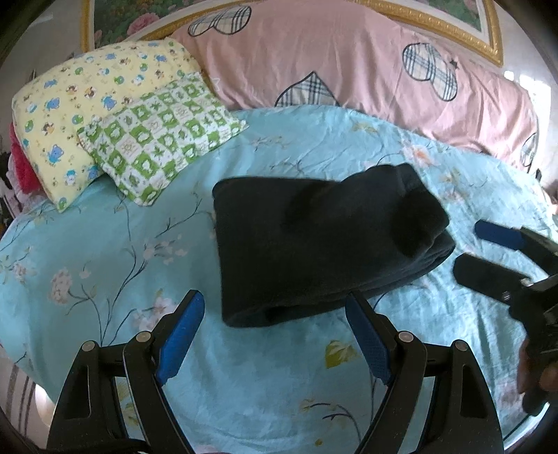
Point to any sheet, then give the depth in cm. If something is missing from the image, reply "not visible".
=> (105, 251), 23.8cm
Give the depth of point (239, 408) relative to the camera. Measure in cm.
=> 12.2cm
Find the distance between point (306, 52) and the camera. Measure in cm.
=> 39.2cm
